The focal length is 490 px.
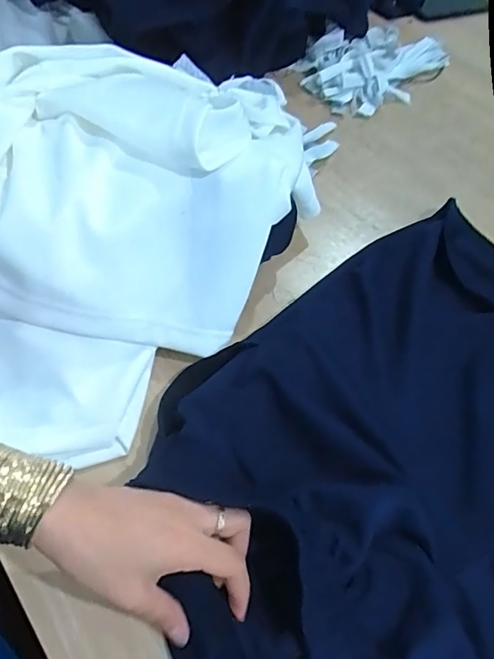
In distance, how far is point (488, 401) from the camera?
41.1 centimetres

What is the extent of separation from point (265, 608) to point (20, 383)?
25.3 cm

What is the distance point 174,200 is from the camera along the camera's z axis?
385 millimetres

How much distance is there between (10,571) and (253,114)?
43.2 centimetres

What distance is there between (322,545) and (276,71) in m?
0.619

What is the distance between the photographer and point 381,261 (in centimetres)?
49.0

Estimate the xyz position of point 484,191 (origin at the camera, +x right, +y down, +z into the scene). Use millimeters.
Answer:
(286, -167, 586)

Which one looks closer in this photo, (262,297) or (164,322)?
(164,322)

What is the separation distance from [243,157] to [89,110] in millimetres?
135

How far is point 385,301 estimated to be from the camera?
463mm

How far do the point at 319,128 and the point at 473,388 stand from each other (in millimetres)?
376

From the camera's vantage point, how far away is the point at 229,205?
39.5 centimetres

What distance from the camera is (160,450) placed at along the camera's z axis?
0.354 meters

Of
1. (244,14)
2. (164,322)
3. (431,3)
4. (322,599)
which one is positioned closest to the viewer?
(322,599)

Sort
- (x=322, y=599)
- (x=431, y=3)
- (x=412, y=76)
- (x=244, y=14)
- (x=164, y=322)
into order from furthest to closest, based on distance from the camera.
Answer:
(x=431, y=3)
(x=412, y=76)
(x=244, y=14)
(x=164, y=322)
(x=322, y=599)

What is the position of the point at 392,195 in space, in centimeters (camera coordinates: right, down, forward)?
(17.0, -15.6, 56.7)

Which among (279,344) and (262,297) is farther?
(262,297)

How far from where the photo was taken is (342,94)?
65.8 cm

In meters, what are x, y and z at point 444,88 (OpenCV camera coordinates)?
(0.282, -0.345, 0.696)

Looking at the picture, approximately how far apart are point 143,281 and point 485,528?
31.9 centimetres

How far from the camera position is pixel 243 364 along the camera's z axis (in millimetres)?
408

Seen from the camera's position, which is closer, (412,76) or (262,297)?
(262,297)

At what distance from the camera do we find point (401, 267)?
0.485 metres
